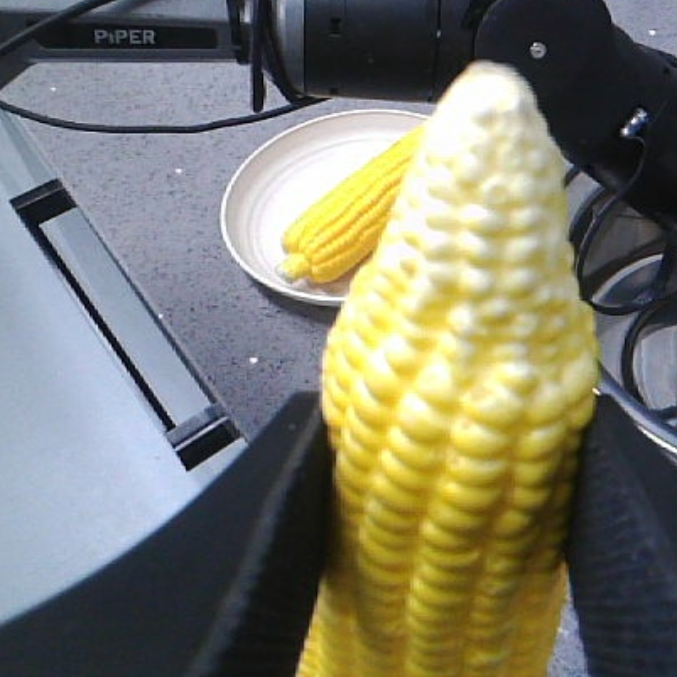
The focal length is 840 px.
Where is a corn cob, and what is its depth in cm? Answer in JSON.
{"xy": [461, 368], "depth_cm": 9.6}
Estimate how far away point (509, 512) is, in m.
0.101
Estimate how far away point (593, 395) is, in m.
0.106
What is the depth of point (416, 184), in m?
0.096
